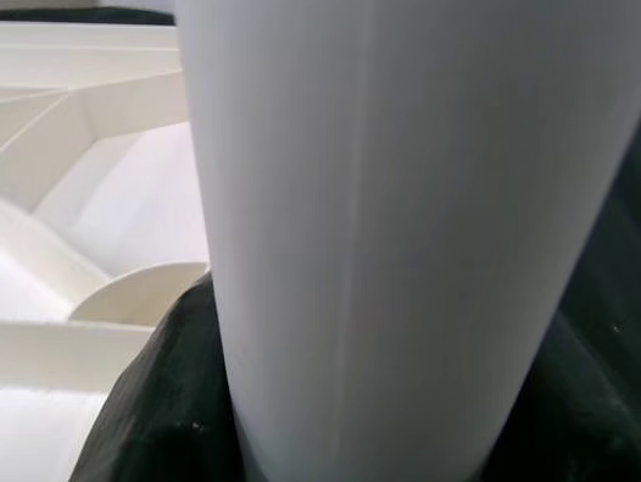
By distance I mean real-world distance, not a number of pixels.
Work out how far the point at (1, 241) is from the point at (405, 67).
8.8 in
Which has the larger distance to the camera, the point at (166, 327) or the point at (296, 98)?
the point at (166, 327)
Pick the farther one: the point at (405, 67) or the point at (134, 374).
the point at (134, 374)
